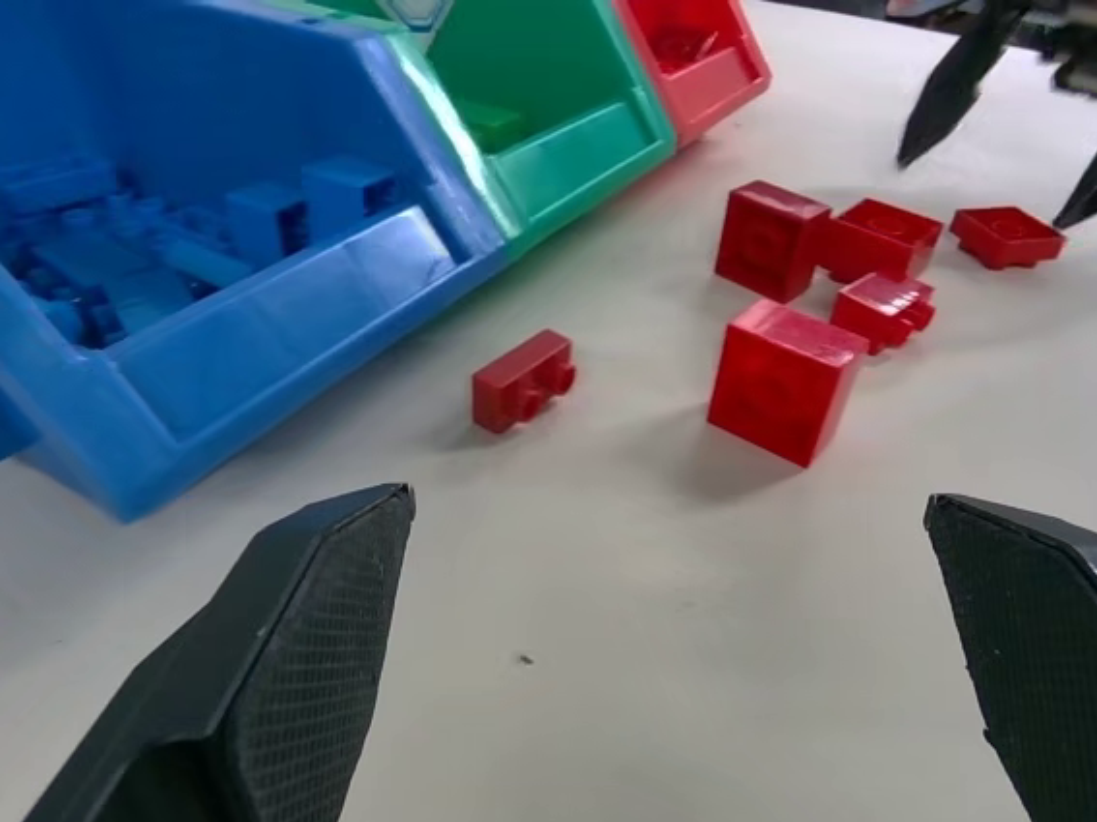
The small red block at column 770, row 227 — how wide is it in reality? Use centimetres.
About 3.4 cm.
Range to the small red block at column 770, row 227? Use centimetres.
Roughly 26.7 cm from the viewpoint.
